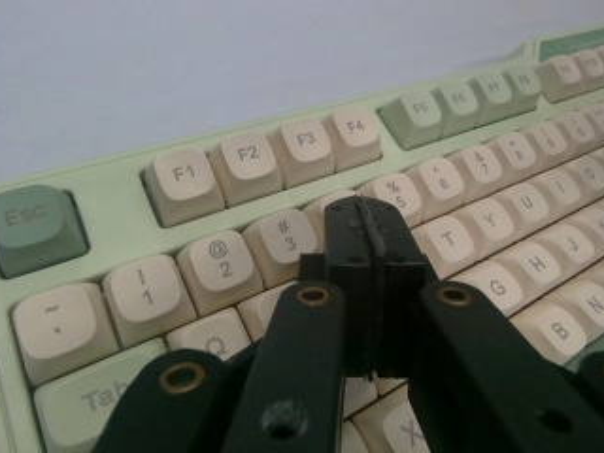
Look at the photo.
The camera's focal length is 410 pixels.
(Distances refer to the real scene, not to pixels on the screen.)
Going straight from the spot at x=291, y=433 to the spot at x=486, y=236 covers 10 cm.
Measured point to point, the spot at x=229, y=257 and the spot at x=499, y=153 are 10 cm apart.
The 3D distance between the spot at x=210, y=189 and the spot at x=506, y=223 comes to 9 cm.
